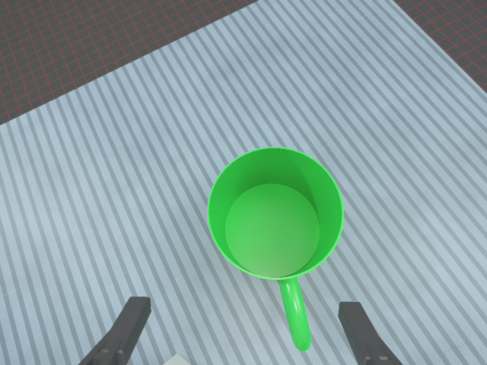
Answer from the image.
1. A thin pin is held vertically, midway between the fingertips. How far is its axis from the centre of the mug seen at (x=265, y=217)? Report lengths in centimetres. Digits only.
5.2
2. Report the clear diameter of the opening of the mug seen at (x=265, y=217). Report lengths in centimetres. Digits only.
7.8
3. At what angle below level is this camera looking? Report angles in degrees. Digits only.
71
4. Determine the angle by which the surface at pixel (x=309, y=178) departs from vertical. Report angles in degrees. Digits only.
1
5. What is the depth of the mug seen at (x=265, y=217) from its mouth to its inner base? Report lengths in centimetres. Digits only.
6.9
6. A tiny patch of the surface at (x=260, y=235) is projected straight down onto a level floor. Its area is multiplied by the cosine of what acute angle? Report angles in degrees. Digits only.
0
